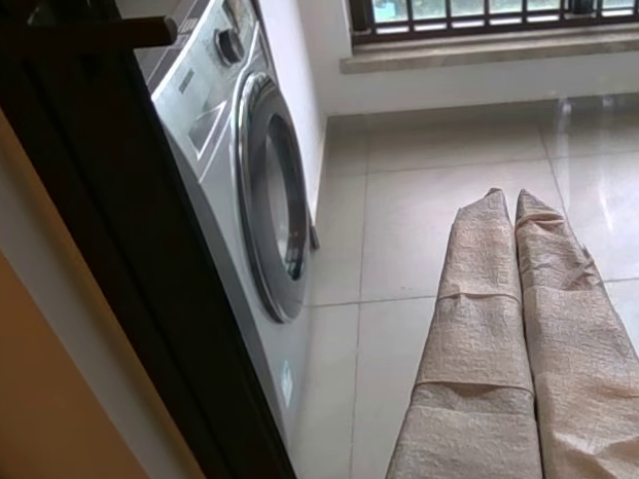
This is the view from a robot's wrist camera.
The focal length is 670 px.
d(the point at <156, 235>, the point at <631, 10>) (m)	1.80
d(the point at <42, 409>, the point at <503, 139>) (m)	1.60
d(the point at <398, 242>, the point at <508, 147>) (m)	0.50
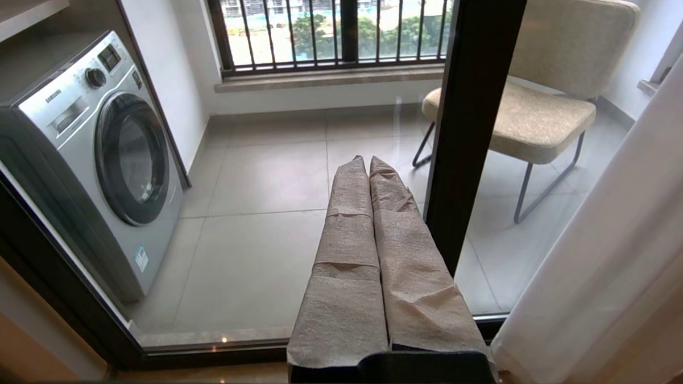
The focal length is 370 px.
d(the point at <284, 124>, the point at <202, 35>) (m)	0.62
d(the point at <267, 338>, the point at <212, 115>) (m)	1.42
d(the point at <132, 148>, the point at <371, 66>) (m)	1.36
